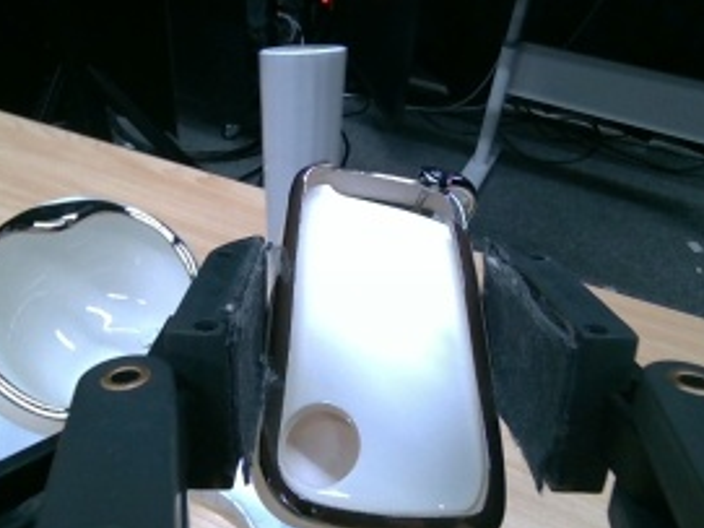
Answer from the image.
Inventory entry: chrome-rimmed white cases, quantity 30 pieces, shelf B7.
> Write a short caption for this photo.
A gripper closes around a glossy white object with a metallic rim.
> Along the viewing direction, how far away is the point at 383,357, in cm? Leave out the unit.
9.2
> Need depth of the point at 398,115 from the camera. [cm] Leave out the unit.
192.3
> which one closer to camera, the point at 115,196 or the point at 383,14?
point at 115,196
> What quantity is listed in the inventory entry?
30 pieces
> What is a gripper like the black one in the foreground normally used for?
It is used for grasping and holding objects.
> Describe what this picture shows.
Black gripper jaws are around a white, rounded rectangular object with a shiny metallic rim and a round hole, with a white cylinder and a round shiny-rimmed object on a wooden surface behind.
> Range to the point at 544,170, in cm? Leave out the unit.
173.7
